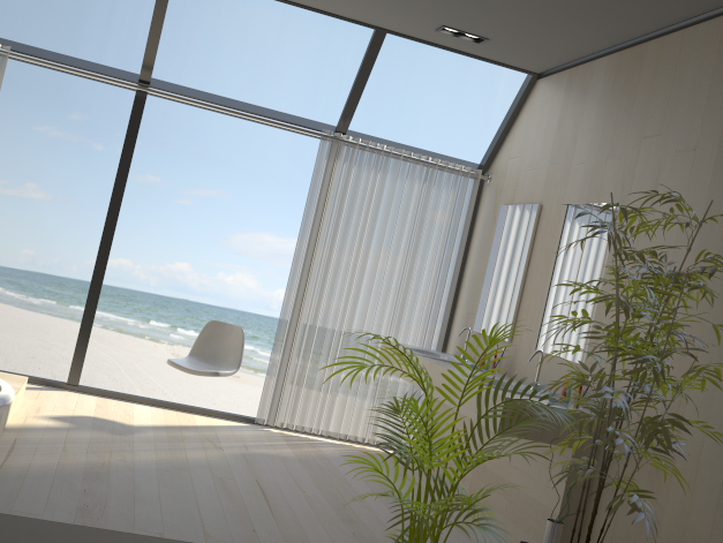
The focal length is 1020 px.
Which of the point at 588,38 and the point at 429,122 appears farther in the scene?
the point at 429,122

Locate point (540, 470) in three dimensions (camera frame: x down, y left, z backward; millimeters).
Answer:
(1006, -903, -5150)

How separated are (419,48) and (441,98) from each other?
93 cm

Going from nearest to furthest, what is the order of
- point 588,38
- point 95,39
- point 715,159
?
point 715,159, point 588,38, point 95,39

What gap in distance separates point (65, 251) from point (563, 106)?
12.0 m

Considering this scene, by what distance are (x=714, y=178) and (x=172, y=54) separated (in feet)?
45.0

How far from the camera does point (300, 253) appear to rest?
23.1ft

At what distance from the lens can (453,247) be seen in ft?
23.8

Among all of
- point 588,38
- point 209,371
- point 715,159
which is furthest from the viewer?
point 209,371

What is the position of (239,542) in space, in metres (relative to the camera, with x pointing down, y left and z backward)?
(1.11, 0.50, -4.23)

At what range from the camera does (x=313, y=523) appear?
4791 mm

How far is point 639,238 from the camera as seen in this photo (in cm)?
495

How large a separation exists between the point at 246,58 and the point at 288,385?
11096 mm

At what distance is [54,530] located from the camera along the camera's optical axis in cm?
397

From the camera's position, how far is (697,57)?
4.78 m

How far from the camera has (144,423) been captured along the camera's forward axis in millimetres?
6296

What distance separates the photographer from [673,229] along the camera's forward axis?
4.65 meters

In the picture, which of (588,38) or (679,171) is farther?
(588,38)

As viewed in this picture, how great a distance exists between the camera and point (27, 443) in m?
5.13

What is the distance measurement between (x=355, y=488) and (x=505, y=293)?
1582 mm

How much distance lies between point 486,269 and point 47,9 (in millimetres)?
11703

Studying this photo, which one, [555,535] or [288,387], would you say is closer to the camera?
[555,535]

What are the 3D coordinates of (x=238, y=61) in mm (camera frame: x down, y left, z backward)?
(-3528, 2070, -17144)
